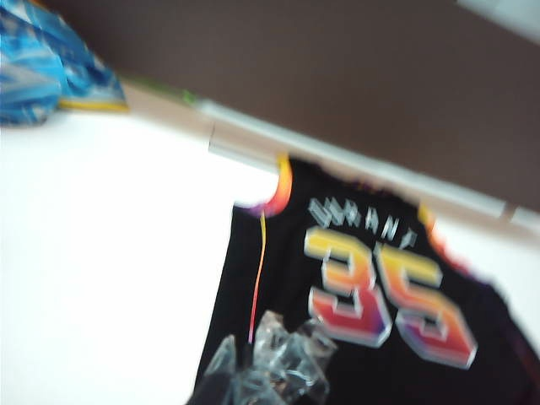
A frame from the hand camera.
Given the gripper's current pointing direction, how far ahead of the fingertips is the jersey @ 424,333?
Answer:
26.4 cm.
How much lateral travel brings the tool tip in line with the jersey @ 424,333?
Answer:
Right 18.3 cm.
